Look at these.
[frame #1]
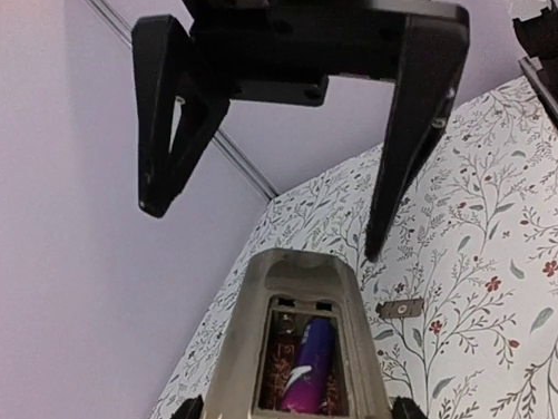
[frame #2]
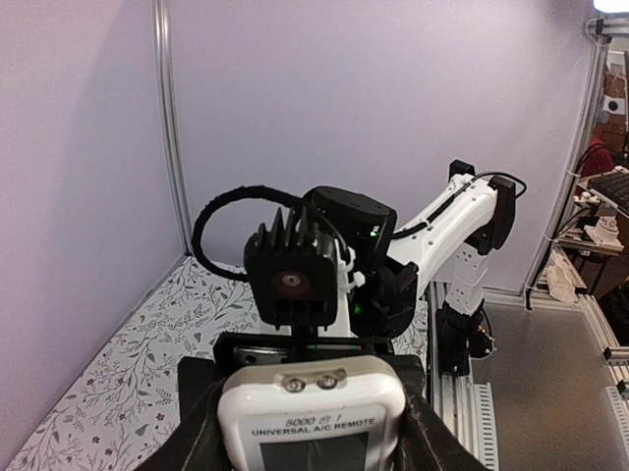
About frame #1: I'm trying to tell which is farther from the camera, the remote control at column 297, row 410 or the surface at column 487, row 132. the surface at column 487, row 132
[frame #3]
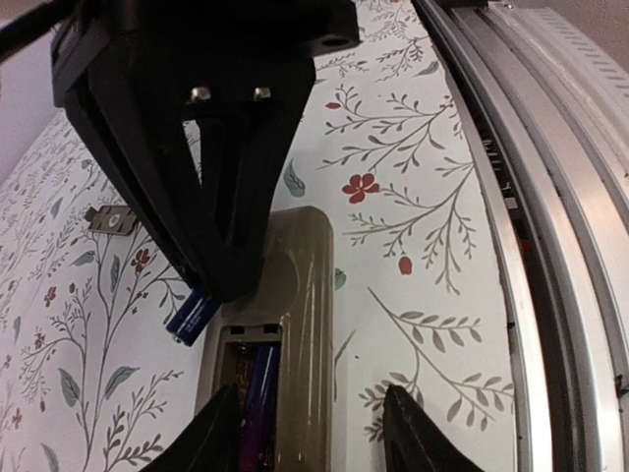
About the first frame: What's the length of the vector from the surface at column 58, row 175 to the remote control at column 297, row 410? around 28.9 inches
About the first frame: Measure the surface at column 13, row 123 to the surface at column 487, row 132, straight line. around 33.9 inches
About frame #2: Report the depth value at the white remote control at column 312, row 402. around 2.9 inches
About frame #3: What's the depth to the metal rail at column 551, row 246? around 4.6 inches
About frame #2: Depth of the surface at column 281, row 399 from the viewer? around 2.9 inches
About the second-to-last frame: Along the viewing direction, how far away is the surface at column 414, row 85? around 25.6 inches
